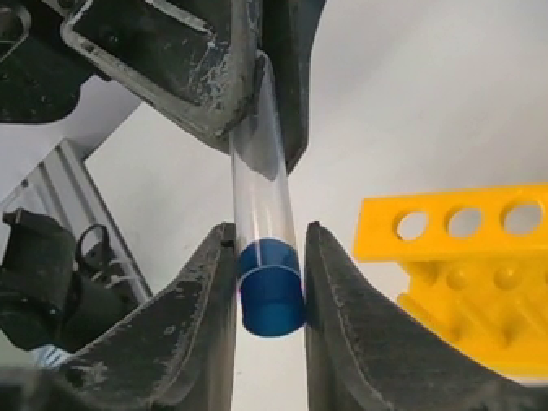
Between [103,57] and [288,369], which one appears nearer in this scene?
[103,57]

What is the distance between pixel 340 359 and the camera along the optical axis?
83mm

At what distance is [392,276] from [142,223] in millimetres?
287

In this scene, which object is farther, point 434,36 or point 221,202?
point 221,202

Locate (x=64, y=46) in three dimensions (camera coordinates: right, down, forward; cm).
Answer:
(-9.4, -7.2, 31.1)

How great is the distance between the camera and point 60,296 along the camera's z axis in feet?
1.780

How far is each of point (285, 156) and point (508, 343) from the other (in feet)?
0.951

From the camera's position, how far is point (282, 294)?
0.133 metres

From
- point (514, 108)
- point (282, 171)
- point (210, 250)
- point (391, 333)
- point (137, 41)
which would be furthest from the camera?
point (514, 108)

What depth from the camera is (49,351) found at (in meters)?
0.610

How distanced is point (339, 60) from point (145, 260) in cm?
25.9

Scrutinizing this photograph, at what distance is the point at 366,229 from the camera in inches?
16.45

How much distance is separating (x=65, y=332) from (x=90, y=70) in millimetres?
309

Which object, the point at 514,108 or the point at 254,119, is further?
the point at 514,108

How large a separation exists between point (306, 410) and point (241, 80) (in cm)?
36.5

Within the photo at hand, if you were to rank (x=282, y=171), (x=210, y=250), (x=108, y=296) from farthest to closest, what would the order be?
1. (x=108, y=296)
2. (x=282, y=171)
3. (x=210, y=250)

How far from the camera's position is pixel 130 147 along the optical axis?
30.36 inches

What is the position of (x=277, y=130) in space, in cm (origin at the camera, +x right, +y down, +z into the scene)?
(0.1, -1.8, 16.5)

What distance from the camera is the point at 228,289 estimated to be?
0.115 meters

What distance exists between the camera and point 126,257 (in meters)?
0.669

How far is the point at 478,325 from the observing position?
0.427 m

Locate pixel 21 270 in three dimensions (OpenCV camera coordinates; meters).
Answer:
(-0.186, 0.047, 0.522)

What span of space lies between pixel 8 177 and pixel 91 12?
706mm
